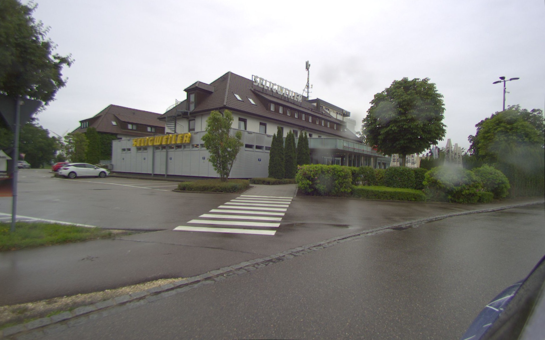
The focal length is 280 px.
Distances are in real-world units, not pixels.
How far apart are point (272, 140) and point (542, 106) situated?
29447 mm

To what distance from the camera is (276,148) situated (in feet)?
65.8

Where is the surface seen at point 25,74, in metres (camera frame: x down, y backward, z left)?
(-1.72, -5.47, 4.71)

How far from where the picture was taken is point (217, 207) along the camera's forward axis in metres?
9.47

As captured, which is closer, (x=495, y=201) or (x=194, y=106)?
(x=495, y=201)

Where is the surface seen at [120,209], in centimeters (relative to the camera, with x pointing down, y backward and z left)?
(127, -860, 452)

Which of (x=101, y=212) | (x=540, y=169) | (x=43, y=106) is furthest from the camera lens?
(x=540, y=169)

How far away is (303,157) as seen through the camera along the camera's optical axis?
2299cm

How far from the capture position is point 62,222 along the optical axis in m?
6.65

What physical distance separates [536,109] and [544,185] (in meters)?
16.9

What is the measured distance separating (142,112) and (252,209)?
185 ft

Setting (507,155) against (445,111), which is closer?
(507,155)

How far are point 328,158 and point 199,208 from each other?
25356 millimetres

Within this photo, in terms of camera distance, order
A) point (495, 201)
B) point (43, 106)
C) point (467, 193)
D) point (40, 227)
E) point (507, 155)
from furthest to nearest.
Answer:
1. point (507, 155)
2. point (495, 201)
3. point (467, 193)
4. point (43, 106)
5. point (40, 227)

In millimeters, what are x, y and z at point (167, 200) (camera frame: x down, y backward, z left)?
(1233, -10777, 3898)

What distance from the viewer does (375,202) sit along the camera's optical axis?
39.3ft

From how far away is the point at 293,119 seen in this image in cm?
3517

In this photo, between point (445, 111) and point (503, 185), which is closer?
point (503, 185)

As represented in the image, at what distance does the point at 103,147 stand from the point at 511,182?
2017 inches

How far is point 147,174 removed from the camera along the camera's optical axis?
93.9 ft

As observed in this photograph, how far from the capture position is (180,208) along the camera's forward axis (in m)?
9.03

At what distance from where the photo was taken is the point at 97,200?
1018 cm

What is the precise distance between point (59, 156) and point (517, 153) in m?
37.8
